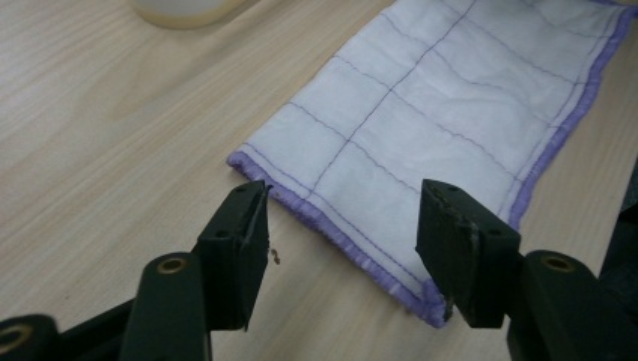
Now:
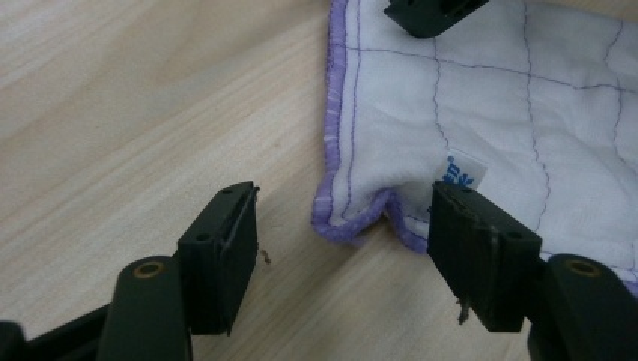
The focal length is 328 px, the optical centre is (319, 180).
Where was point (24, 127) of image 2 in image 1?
[20, 161]
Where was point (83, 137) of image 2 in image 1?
[61, 161]
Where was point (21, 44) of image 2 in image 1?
[18, 109]
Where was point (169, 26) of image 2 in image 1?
[120, 82]
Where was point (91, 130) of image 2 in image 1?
[66, 156]
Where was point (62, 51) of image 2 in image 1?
[46, 109]
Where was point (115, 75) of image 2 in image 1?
[83, 119]
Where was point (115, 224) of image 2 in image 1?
[85, 216]
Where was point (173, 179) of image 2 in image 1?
[127, 180]
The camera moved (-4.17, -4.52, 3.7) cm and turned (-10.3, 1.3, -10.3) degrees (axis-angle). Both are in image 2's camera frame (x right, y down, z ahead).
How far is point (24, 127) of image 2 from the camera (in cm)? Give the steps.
Same point in image 1: (20, 161)
Lens distortion: small
Corrected for the turn = (20, 161) rotated by (10.3, -1.3, 10.3) degrees = (7, 42)
Parallax in y = 42 - 127 = -85 px
Pixels from centre = 42 - 180 = -138 px
Depth = (focal length × move down - pixels from centre × move ahead) / parallax = (328 × (-4.52) - (-138) × 3.7) / (-85) = (-1482.56 - (-510.6)) / (-85) = -971.96 / (-85) = 11.4 cm
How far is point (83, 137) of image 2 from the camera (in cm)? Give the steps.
Same point in image 1: (61, 161)
Lens distortion: small
Corrected for the turn = (61, 161) rotated by (10.3, -1.3, 10.3) degrees = (51, 50)
Parallax in y = 50 - 137 = -87 px
Pixels from centre = 50 - 180 = -130 px
Depth = (focal length × move down - pixels from centre × move ahead) / parallax = (328 × (-4.52) - (-130) × 3.7) / (-87) = (-1482.56 - (-481)) / (-87) = -1001.56 / (-87) = 11.5 cm
